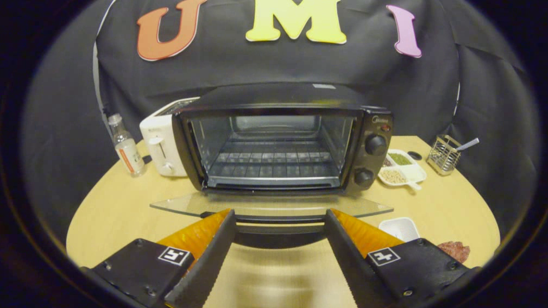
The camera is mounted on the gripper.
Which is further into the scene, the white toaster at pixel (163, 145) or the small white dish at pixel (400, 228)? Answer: The white toaster.
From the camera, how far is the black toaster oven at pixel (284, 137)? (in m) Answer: 0.466 metres.
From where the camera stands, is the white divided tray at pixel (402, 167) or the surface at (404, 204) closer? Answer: The surface at (404, 204).
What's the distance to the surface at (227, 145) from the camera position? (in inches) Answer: 16.2 inches.
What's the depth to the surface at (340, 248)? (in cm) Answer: 9.5 centimetres.
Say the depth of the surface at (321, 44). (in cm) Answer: 47.6 centimetres.
